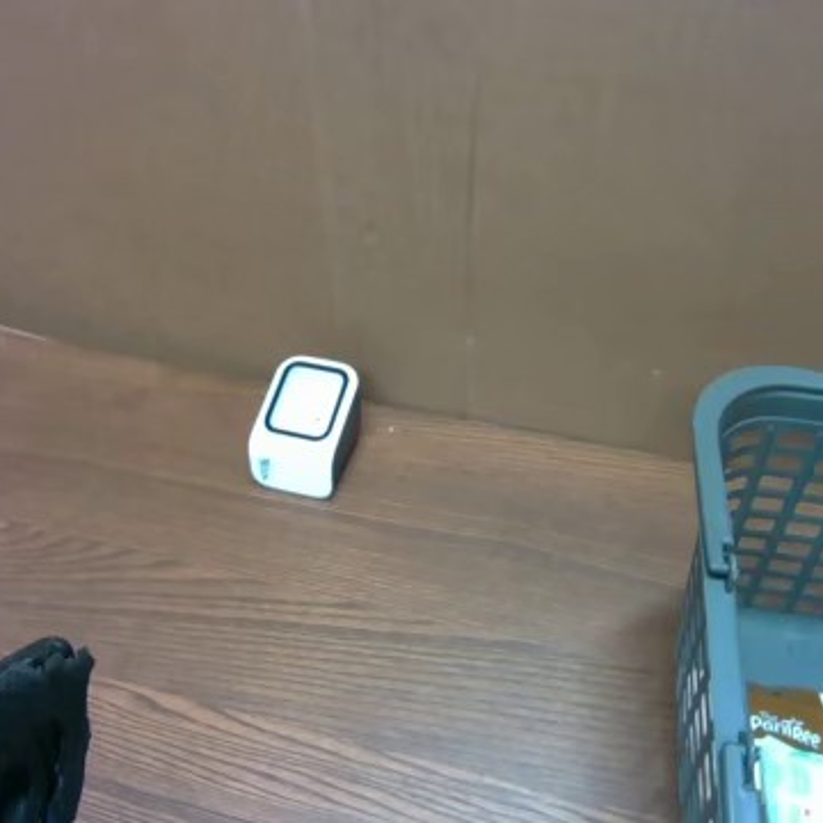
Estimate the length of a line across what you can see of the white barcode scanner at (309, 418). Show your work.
True span ≈ 13.8 cm
Edge pixels: (286, 490), (328, 362)
Apparent span = sqrt((328 - 286)^2 + (490 - 362)^2) = 135 px
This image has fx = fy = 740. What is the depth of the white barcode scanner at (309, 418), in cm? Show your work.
Distance from the camera = focal length * true span / apparent span = 740 * 13.8 / 135 = 75.6 cm
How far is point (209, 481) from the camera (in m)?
0.782
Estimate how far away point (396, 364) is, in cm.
82.8
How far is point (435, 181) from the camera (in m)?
0.660
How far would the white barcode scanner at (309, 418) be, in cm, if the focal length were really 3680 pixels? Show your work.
Distance from the camera = focal length * true span / apparent span = 3680 * 13.8 / 135 = 376.2 cm
